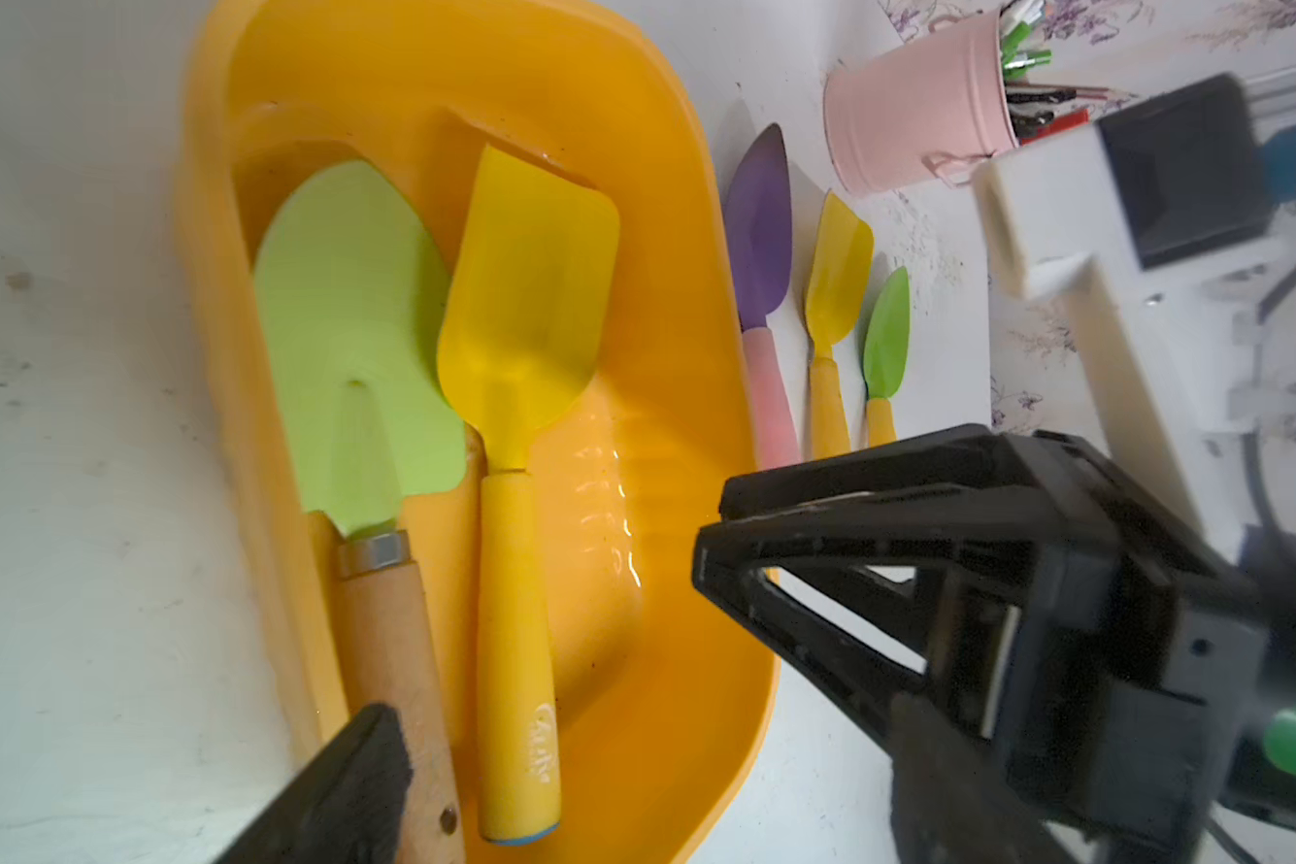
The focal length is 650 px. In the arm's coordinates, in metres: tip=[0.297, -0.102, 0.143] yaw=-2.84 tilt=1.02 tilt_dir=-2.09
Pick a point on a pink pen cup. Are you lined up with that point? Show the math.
Pink pen cup: pixel (915, 112)
Going straight down, the gripper lands at: (289, 607)
Offset right in the image ~ 0.341 m
Offset up in the image ~ 0.255 m
Image right, in the arm's axes = (cos(yaw), sin(yaw)) = (cos(-2.84), sin(-2.84)) = (-0.955, -0.297)
Image up, in the arm's axes = (-sin(yaw), cos(yaw)) = (0.297, -0.955)
Move = offset right * image right + offset up * image up = 0.341 * (-0.955, -0.297) + 0.255 * (0.297, -0.955) = (-0.250, -0.345) m
Goal = tip + move = (0.297, -0.102) + (-0.250, -0.345) = (0.047, -0.447) m
Length of the move = sqrt((-0.250)**2 + (-0.345)**2) = 0.426 m
Lined up (within 0.02 m)? 0.426 >= 0.02, so no
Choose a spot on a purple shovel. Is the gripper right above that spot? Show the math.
Purple shovel: pixel (760, 241)
Going straight down, the gripper lands at: (289, 607)
Offset right in the image ~ 0.238 m
Offset up in the image ~ 0.159 m
Image right, in the arm's axes = (cos(yaw), sin(yaw)) = (cos(-2.84), sin(-2.84)) = (-0.955, -0.297)
Image up, in the arm's axes = (-sin(yaw), cos(yaw)) = (0.297, -0.955)
Move = offset right * image right + offset up * image up = 0.238 * (-0.955, -0.297) + 0.159 * (0.297, -0.955) = (-0.180, -0.223) m
Goal = tip + move = (0.297, -0.102) + (-0.180, -0.223) = (0.117, -0.325) m
Length of the move = sqrt((-0.180)**2 + (-0.223)**2) = 0.287 m
Lined up (within 0.02 m)? 0.287 >= 0.02, so no
